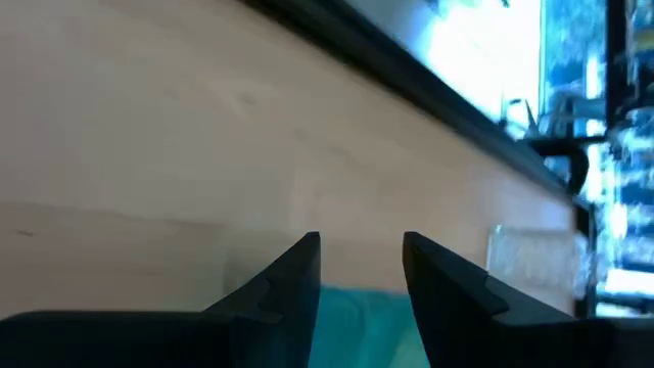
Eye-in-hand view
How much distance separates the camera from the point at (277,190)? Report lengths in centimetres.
about 15.3 centimetres

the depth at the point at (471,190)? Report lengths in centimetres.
about 27.1 centimetres

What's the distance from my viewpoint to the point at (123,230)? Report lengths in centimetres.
about 11.3 centimetres

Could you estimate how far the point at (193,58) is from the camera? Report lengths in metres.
about 0.128 metres

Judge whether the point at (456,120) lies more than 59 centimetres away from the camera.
no

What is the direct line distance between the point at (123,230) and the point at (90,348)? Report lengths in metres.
about 0.089 metres

